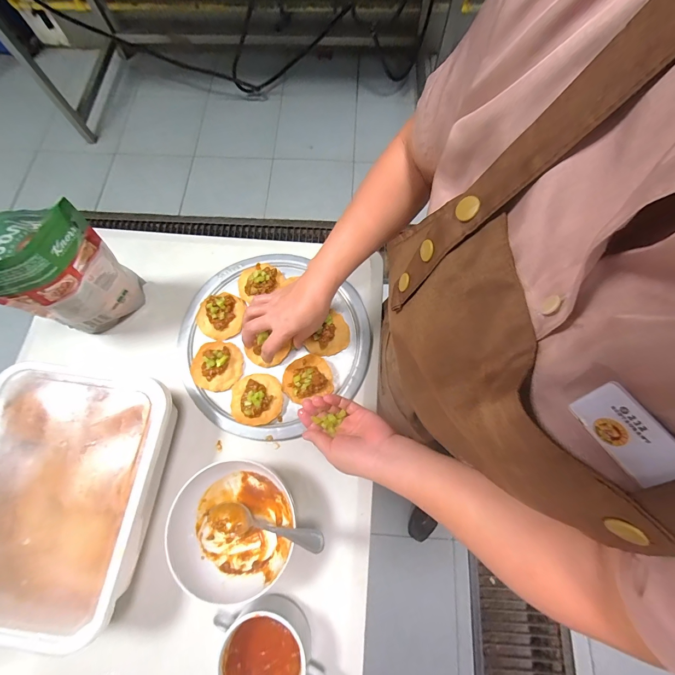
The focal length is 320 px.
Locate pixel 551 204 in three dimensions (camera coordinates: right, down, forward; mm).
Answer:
(112, -69, 169)

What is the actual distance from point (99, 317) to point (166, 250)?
0.175 metres

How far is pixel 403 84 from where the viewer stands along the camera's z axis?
75.22 inches

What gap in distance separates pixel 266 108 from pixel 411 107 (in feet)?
2.911

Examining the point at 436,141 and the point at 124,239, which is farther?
the point at 124,239

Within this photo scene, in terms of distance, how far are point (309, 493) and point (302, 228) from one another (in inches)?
54.28

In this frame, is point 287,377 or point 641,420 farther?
point 287,377

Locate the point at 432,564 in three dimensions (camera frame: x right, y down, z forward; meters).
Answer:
(0.328, 0.786, 1.114)

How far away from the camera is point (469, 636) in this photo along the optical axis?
1.069 m

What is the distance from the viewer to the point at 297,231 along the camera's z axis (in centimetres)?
160.3

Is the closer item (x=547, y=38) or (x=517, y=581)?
(x=547, y=38)

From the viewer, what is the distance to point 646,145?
0.451ft

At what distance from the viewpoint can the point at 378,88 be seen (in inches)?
74.98

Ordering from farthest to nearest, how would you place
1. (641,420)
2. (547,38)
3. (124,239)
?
(124,239), (547,38), (641,420)

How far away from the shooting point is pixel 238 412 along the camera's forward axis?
0.499 m

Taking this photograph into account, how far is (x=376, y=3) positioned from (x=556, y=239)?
2.586 metres

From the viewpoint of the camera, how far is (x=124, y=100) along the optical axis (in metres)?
1.835

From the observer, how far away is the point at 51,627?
0.375 metres

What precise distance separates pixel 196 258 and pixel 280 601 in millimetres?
562

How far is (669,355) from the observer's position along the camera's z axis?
130mm

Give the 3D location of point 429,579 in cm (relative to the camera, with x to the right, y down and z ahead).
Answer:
(31.6, 82.8, 110.4)

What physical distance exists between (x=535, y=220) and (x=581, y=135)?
0.130ft

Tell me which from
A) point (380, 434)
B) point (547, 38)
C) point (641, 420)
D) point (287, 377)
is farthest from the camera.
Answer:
point (287, 377)
